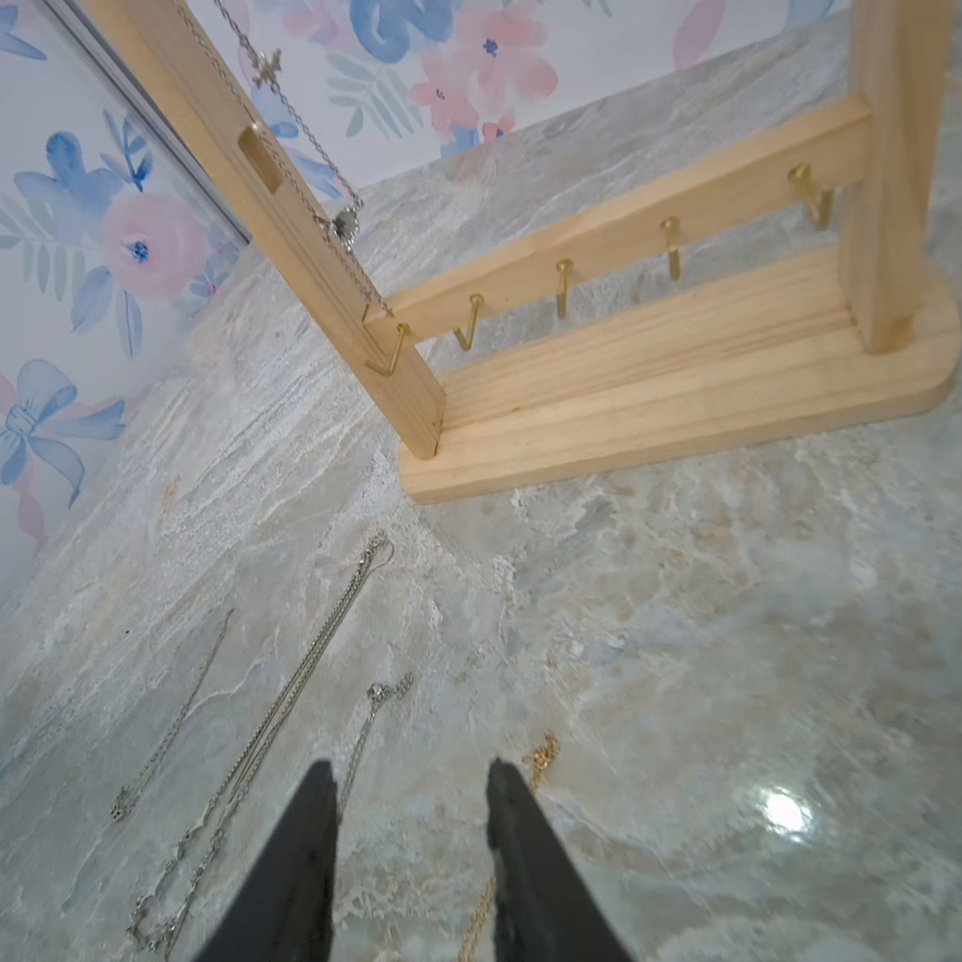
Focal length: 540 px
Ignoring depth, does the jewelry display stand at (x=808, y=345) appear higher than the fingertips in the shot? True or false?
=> True.
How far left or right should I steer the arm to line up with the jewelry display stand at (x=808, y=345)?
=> 6 in to the right.
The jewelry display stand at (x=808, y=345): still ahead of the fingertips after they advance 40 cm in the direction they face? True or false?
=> False.
